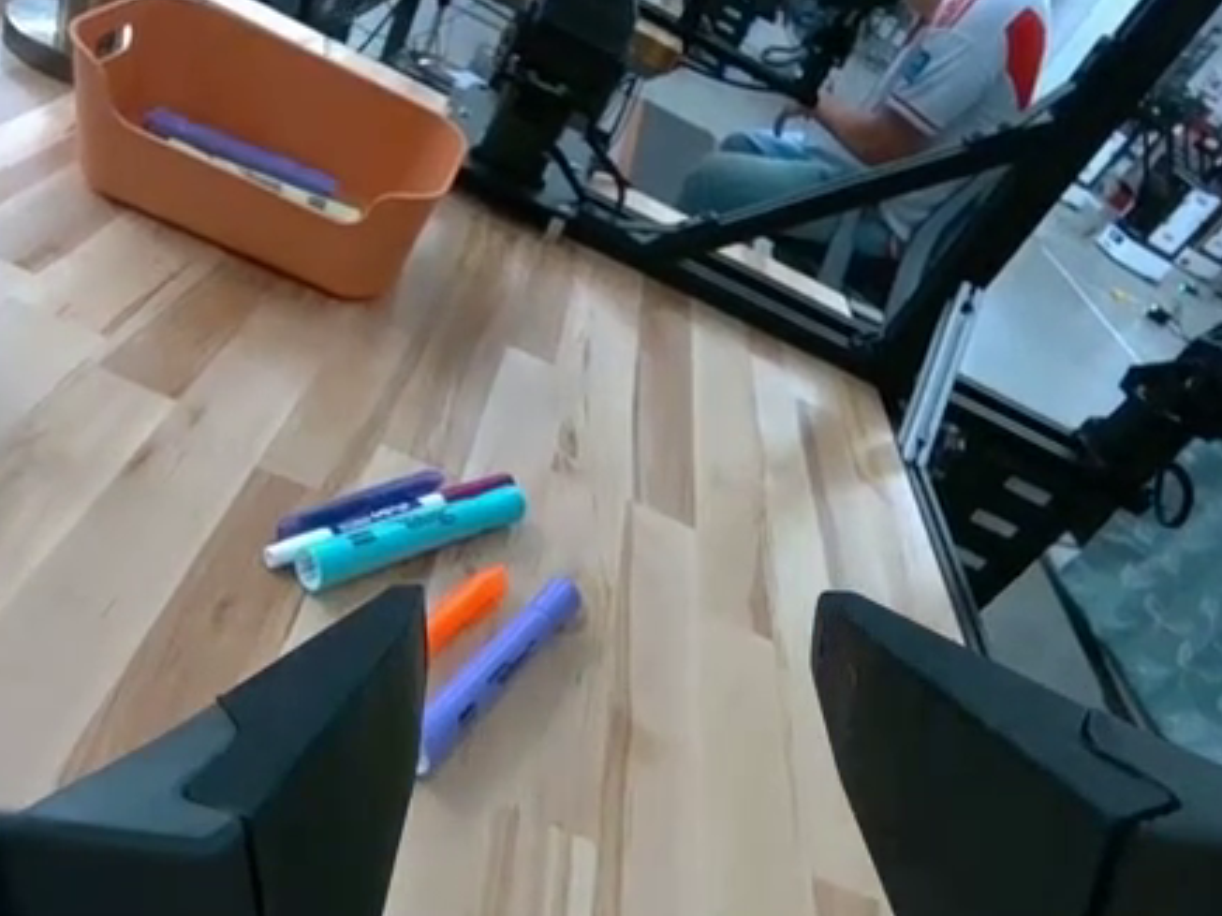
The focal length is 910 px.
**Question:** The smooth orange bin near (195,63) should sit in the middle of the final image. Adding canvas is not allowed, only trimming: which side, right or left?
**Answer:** right

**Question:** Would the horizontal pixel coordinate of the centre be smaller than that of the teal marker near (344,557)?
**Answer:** no

